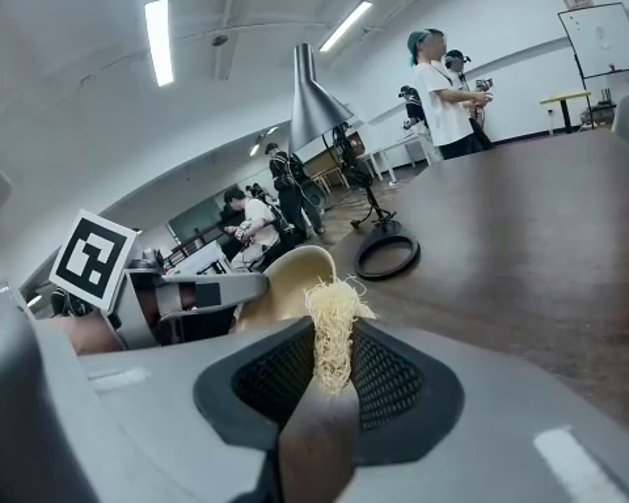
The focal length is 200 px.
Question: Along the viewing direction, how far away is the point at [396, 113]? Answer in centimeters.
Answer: Approximately 318.2cm

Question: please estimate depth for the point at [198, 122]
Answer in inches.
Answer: Approximately 110.2in

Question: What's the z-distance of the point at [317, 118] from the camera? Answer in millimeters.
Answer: Approximately 284mm

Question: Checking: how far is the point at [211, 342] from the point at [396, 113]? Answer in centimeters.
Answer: Approximately 450.7cm

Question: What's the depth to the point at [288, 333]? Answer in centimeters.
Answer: Approximately 9.5cm

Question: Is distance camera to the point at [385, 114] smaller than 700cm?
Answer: Yes

